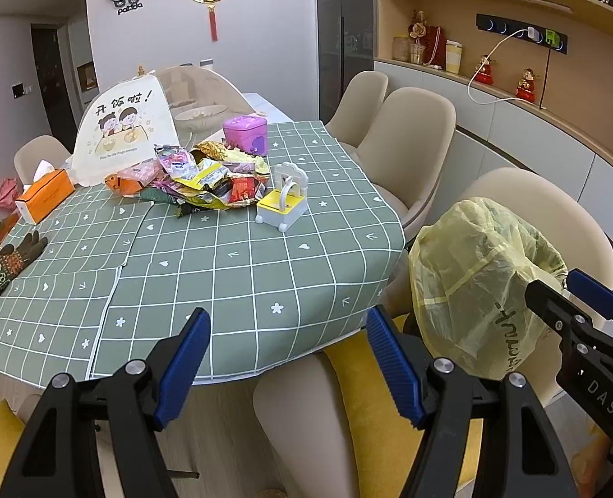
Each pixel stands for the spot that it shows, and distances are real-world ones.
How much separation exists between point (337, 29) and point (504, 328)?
201.2 cm

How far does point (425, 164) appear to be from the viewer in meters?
0.90

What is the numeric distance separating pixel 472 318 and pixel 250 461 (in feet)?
2.86

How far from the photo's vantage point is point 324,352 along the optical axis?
601mm

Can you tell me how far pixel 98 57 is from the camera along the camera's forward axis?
126.7cm

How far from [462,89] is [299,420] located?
1.19 m

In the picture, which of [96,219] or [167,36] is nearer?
[96,219]

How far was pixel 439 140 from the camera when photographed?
2.701 ft

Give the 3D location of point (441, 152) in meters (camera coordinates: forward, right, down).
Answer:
(0.817, 0.463, -0.322)

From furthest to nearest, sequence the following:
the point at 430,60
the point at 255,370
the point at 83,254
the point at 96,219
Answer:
the point at 430,60, the point at 96,219, the point at 83,254, the point at 255,370

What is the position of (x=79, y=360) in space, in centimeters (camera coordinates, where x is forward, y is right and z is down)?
(22.7, -26.8, 13.7)

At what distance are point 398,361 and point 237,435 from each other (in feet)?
3.25

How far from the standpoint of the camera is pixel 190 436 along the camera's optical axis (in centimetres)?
78.0

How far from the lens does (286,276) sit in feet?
1.12

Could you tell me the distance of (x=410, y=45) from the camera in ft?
3.64

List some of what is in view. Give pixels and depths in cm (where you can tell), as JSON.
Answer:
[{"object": "orange tissue box", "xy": [45, 196]}, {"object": "folded mesh food cover", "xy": [127, 132]}, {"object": "counter", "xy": [244, 271], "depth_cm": 34.7}, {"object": "knitted glove", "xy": [4, 266]}, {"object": "purple lidded box", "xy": [244, 134], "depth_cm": 52.5}]

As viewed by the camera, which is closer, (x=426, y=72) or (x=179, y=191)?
(x=179, y=191)

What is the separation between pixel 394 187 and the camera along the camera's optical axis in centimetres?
111.9
